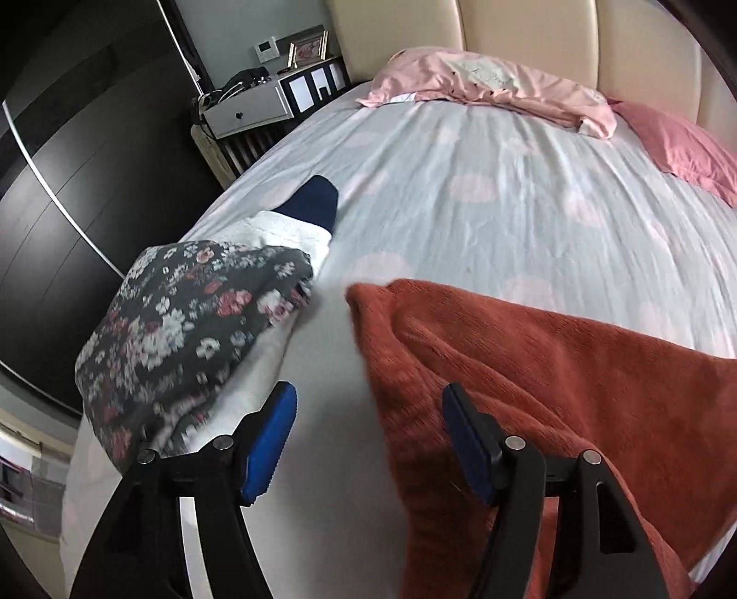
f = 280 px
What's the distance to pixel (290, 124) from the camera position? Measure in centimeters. 76.7 cm
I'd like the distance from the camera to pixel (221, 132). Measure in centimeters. 84.1 cm
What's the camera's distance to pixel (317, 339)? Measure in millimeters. 245 mm
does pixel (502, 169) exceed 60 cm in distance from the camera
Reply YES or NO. NO
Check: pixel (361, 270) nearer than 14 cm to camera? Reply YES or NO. NO
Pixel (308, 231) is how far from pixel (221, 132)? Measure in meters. 0.987 m
